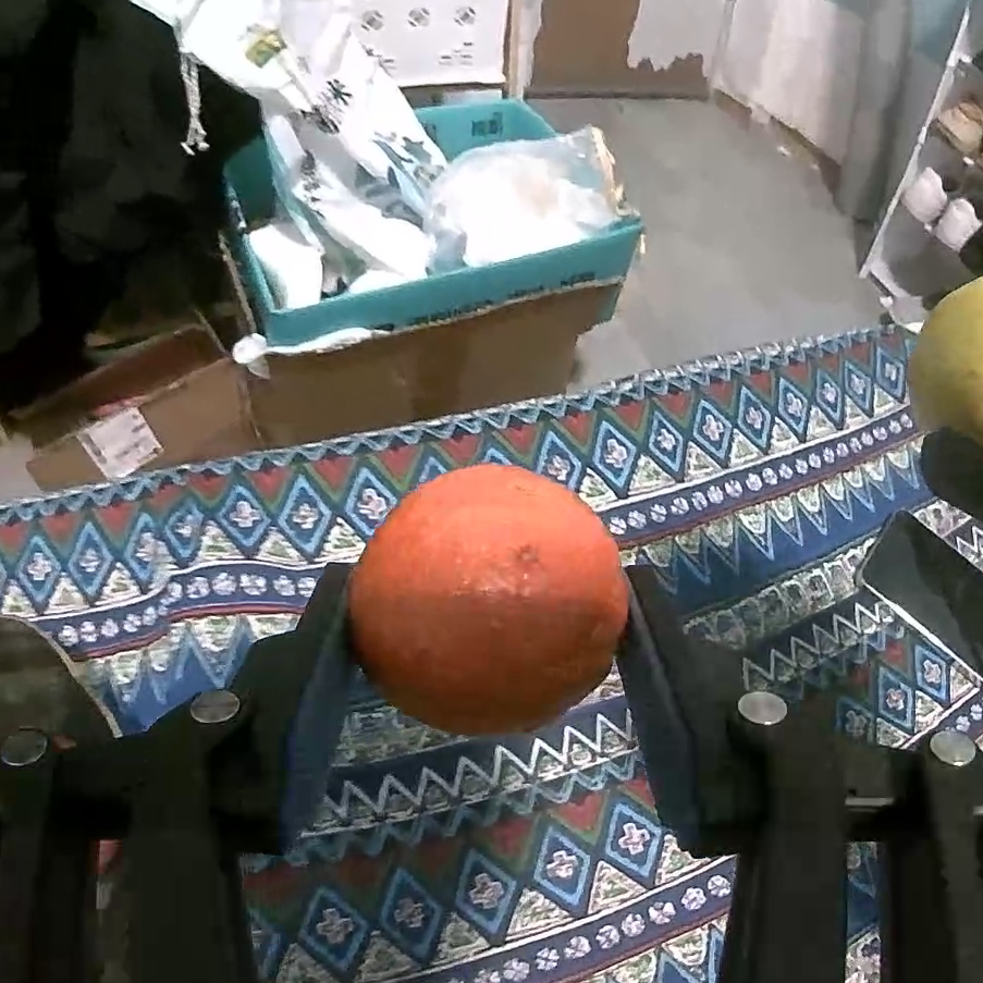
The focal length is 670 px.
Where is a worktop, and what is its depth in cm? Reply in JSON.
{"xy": [704, 892], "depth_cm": 24.0}
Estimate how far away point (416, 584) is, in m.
0.095
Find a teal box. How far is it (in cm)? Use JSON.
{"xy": [468, 280], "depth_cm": 54.1}
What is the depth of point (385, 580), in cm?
9.8
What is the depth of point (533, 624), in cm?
9.3
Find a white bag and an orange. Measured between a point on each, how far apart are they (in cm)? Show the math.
White bag: at (314, 87), depth ≈ 47.4 cm
Orange: at (488, 598), depth ≈ 9.4 cm
Difference across the image ≈ 31.0 cm
Depth difference = 47.4 − 9.4 = 38.0 cm
Distance = √(difference across the image² + depth difference²) = √(31.0² + 38.0²) = 49.0 cm
